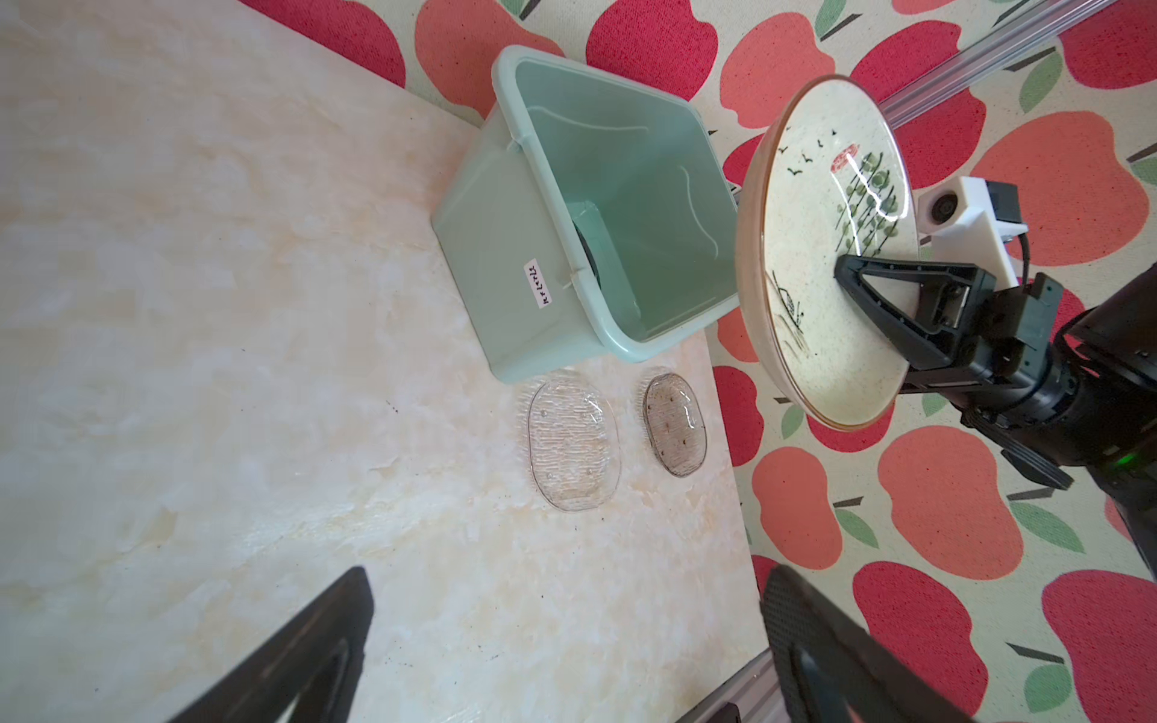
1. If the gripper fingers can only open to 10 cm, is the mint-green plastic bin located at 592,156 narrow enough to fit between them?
Nope
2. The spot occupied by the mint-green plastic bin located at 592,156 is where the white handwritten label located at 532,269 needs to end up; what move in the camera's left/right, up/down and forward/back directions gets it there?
Right: 6.2 cm, up: 17.1 cm and forward: 17.6 cm
